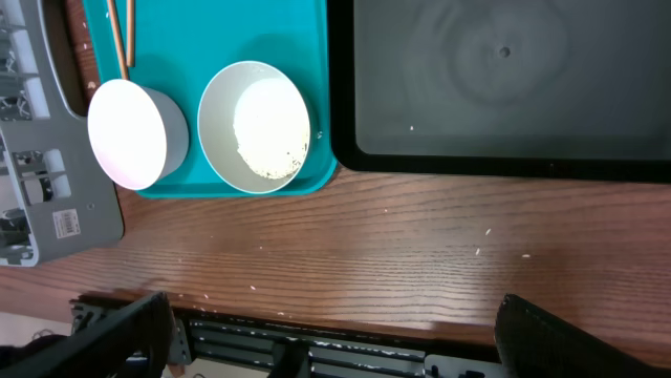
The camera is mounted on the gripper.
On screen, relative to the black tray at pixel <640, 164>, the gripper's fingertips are lower.
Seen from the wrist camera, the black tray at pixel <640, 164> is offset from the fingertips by 22.5 centimeters right.
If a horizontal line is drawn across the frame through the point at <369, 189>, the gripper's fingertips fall below it.
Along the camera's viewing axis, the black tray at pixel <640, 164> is 24.7 centimeters out.
